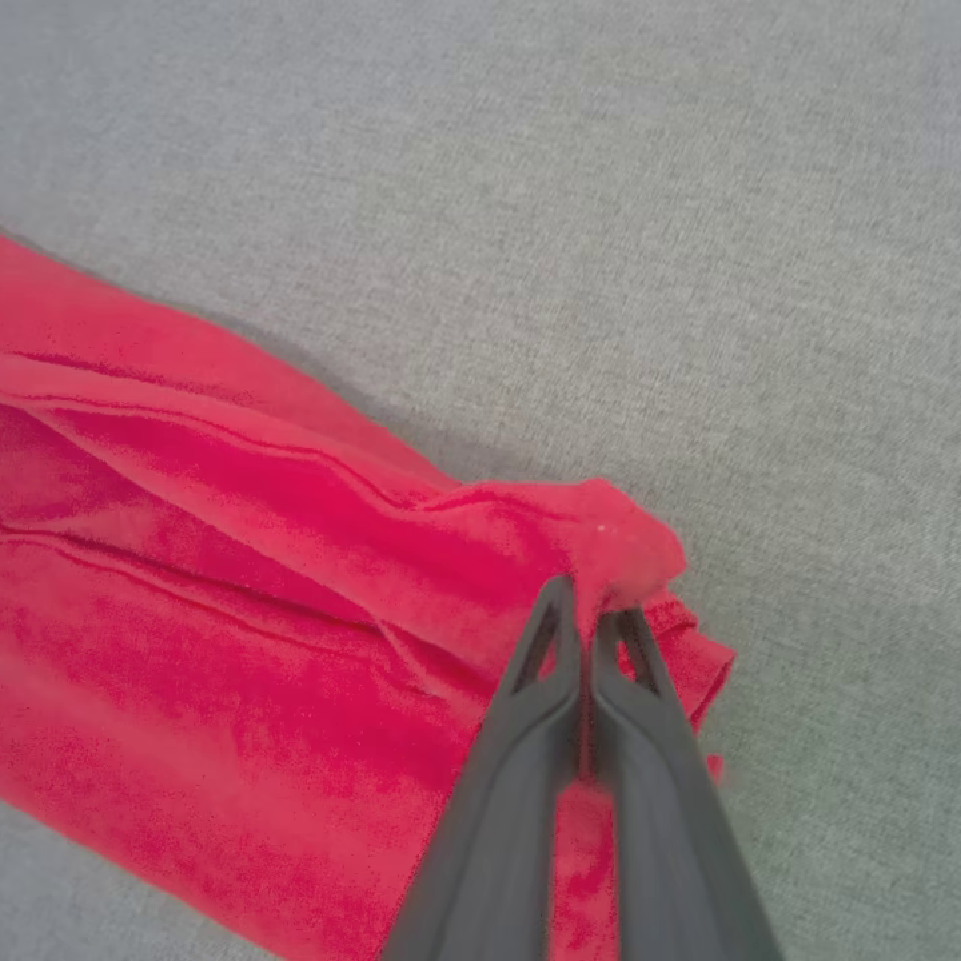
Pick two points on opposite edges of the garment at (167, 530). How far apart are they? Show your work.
Physical size ≈ 15.0 cm
Edges: (36, 816), (251, 348)
Size in the image = sqrt((251 - 36)^2 + (816 - 348)^2) = 515 px
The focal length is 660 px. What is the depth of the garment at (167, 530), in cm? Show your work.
Depth = focal length * physical size / size in the image = 660 * 15.0 / 515 = 19.2 cm
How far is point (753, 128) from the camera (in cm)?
22.9
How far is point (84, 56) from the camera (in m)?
0.275
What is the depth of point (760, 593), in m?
0.182
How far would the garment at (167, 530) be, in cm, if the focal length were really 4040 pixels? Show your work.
Depth = focal length * physical size / size in the image = 4040 * 15.0 / 515 = 117.7 cm
